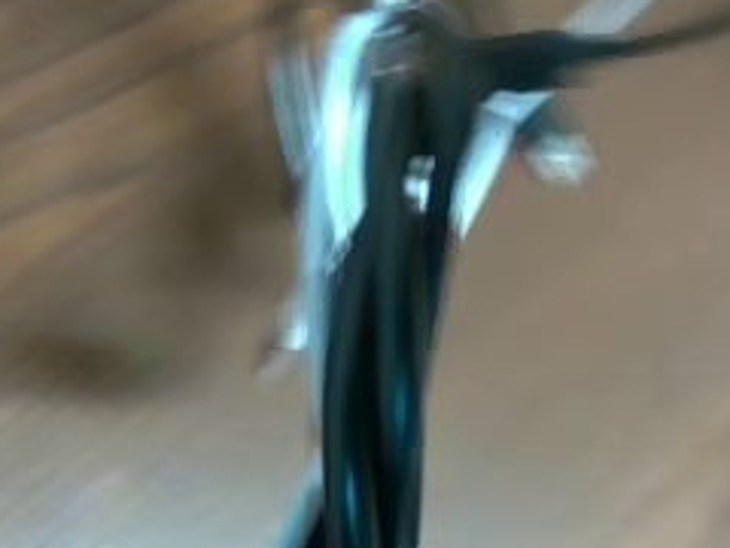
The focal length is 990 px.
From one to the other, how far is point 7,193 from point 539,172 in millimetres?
153

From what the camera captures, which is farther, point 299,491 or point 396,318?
point 299,491

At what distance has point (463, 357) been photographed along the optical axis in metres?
0.287

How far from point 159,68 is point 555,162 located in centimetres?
12.3

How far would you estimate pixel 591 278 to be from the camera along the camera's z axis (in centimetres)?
30.7

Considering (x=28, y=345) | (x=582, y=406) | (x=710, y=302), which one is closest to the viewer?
(x=28, y=345)

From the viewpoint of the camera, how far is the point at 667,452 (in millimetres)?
313

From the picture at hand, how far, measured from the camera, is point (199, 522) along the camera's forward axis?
0.252m

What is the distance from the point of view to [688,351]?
320mm

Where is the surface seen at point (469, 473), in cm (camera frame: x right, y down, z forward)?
(3.0, 5.8, 28.4)

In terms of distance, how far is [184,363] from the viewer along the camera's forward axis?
0.834ft

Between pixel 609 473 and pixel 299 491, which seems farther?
pixel 609 473

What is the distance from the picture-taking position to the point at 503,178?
0.976 ft

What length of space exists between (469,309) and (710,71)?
4.91 inches

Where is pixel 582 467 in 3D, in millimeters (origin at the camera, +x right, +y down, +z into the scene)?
(67, 59, 299)

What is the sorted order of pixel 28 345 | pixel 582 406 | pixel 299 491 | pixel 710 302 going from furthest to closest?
pixel 710 302, pixel 582 406, pixel 299 491, pixel 28 345

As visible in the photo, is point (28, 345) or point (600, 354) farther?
point (600, 354)

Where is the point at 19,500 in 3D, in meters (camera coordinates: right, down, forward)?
(-0.083, 0.054, 0.235)

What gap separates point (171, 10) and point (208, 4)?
10 millimetres

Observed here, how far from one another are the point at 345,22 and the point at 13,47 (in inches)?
3.52

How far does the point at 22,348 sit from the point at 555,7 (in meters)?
0.188

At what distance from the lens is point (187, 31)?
0.262 m

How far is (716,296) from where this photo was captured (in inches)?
12.84
